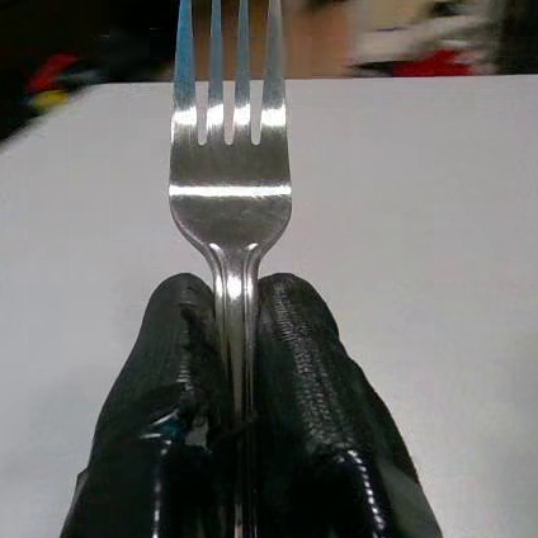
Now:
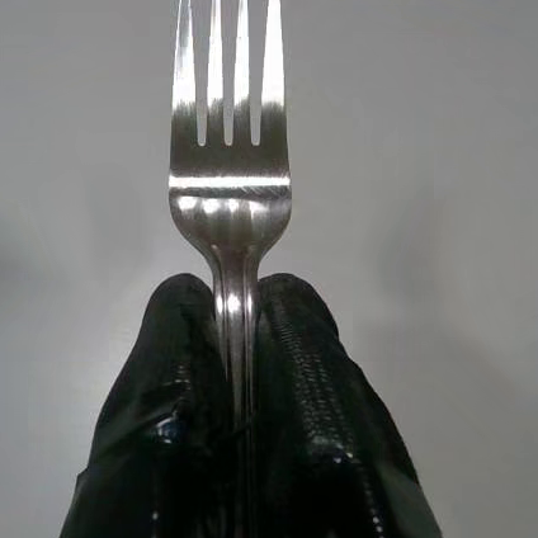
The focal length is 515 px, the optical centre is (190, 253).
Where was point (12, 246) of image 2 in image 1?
hidden
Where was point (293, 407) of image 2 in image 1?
on the gripper
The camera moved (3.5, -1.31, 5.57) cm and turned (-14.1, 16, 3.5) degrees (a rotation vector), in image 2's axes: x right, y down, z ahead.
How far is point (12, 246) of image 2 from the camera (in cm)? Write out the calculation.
Same point in image 1: hidden, so can't triangulate
Depth by eye ~ 23.7 cm
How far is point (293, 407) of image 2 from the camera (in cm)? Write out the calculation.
Same point in image 1: it moves with the camera, so can't triangulate
Depth by eye ~ 6.5 cm
